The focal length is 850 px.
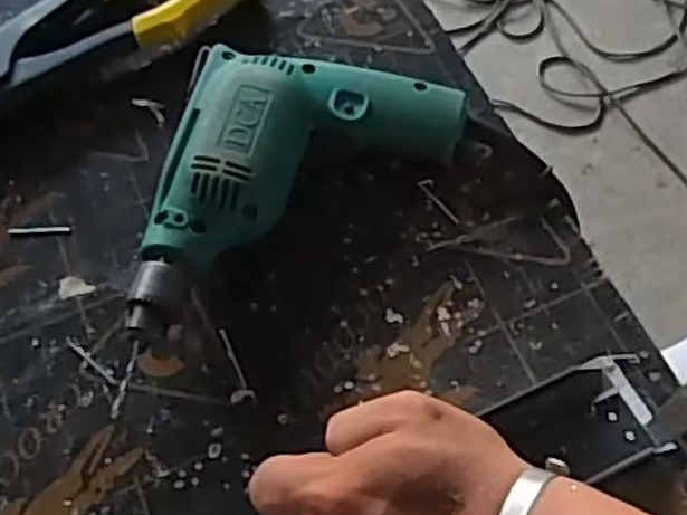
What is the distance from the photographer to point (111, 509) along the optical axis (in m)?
0.433

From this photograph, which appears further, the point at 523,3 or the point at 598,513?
the point at 523,3

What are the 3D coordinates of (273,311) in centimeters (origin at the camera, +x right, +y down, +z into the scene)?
(-3.9, 3.0, 47.8)

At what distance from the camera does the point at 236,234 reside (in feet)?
1.505

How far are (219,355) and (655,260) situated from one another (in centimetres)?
106.9

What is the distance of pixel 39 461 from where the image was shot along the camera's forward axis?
0.444 metres

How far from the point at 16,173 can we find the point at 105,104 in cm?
7.0

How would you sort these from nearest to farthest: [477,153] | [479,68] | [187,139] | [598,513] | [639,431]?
[598,513]
[639,431]
[187,139]
[477,153]
[479,68]

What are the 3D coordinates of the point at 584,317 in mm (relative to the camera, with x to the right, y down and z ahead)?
(132, 33, 474)

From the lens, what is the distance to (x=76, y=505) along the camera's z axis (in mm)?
434

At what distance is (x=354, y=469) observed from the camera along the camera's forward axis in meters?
0.340

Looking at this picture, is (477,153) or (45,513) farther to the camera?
(477,153)

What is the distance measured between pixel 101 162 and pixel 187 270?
122 millimetres

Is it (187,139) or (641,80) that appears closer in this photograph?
(187,139)

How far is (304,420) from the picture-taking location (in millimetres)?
449

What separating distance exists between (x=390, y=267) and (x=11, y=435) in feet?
0.732

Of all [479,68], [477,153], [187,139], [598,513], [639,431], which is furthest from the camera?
[479,68]

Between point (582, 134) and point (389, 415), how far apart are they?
1217mm

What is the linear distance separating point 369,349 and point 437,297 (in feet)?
0.161

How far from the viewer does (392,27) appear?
56.7 centimetres

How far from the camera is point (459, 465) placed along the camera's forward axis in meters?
0.341

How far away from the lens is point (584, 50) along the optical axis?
153.3 cm

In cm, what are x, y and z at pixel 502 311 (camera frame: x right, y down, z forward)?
(8.8, 2.9, 47.7)
